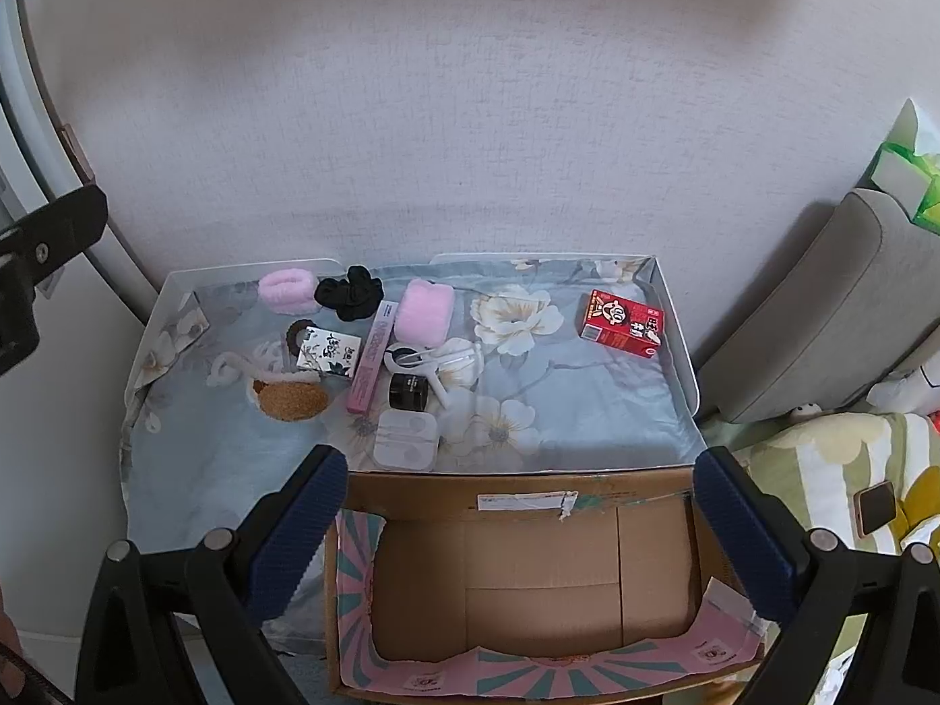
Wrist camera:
<question>Grasp planning: width of the pink pouch? Measure in cm. Round it. Use a full sentence.</question>
<answer>Width-wise, the pink pouch comes in at 6 cm.</answer>
<question>Find a brown puff and give the pixel.</question>
<answer>290,399</answer>
<question>Point to the pink tube box, then give the depth in cm.</question>
<answer>370,355, 41 cm</answer>
<question>Is there a black scrunchie in view? (yes/no)</question>
<answer>Yes.</answer>
